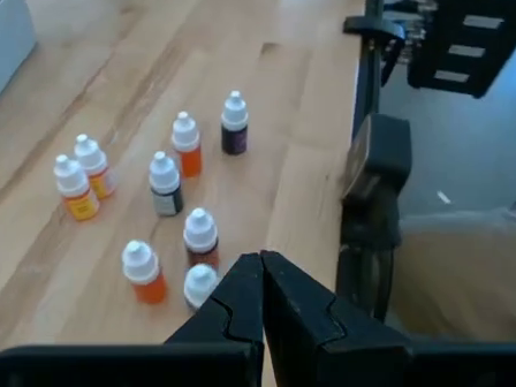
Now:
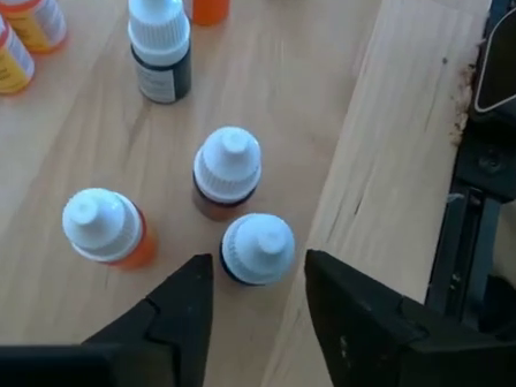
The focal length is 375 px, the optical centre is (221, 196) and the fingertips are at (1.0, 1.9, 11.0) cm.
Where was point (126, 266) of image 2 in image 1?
[150, 300]
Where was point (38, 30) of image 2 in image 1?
[102, 186]
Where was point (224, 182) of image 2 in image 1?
[197, 235]
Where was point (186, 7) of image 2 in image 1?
[177, 166]
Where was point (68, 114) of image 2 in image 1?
[117, 226]
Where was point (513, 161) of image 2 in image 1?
[372, 224]
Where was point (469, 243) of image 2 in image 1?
[357, 274]
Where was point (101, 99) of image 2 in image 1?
[135, 218]
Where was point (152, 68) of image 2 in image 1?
[161, 195]
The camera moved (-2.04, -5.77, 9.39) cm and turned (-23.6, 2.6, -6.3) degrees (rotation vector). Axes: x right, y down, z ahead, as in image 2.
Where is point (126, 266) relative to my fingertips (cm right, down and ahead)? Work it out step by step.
Match in image 1: (150, 300)
Lens distortion: small
With the camera's turn undone = (150, 300) rotated by (23.6, -2.6, 6.3) degrees = (131, 134)
Disparity in y = 134 - 266 = -132 px
Pixels from centre = 134 - 196 = -62 px
Depth = (focal length · move down - pixels from centre · move ahead) / disparity = (375 · (-5.77) - (-62) · 9.39) / (-132) = (-2163.75 - (-582.18)) / (-132) = -1581.57 / (-132) = 12.0 cm
Right of the camera = (x - centre x) · depth / focal length = (126 - 221) · 12.0 / 375 = -3.0 cm
Down from the camera = (y - centre y) · depth / focal length = (266 - 196) · 12.0 / 375 = 2.2 cm
From the fingertips = (right, down, depth) - fingertips = (-3.0, 2.2, 12.0) - (1.0, 1.9, 11.0) = (-4.0, 0.3, 1.0) cm
Between the fingers? maybe
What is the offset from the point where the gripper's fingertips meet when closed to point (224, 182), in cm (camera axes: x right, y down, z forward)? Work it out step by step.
Match in image 1: (197, 235)
Lens distortion: small
With the camera's turn undone = (197, 235) rotated by (23.6, -2.6, 6.3) degrees = (183, 73)
Disparity in y = 73 - 182 = -109 px
Pixels from centre = 73 - 196 = -123 px
Depth = (focal length · move down - pixels from centre · move ahead) / disparity = (375 · (-5.77) - (-123) · 9.39) / (-109) = (-2163.75 - (-1154.97)) / (-109) = -1008.78 / (-109) = 9.3 cm
Right of the camera = (x - centre x) · depth / focal length = (224 - 221) · 9.3 / 375 = 0.1 cm
Down from the camera = (y - centre y) · depth / focal length = (182 - 196) · 9.3 / 375 = -0.3 cm
From the fingertips = (right, down, depth) - fingertips = (0.1, -0.3, 9.3) - (1.0, 1.9, 11.0) = (-0.9, -2.2, -1.7) cm
Between the fingers? no
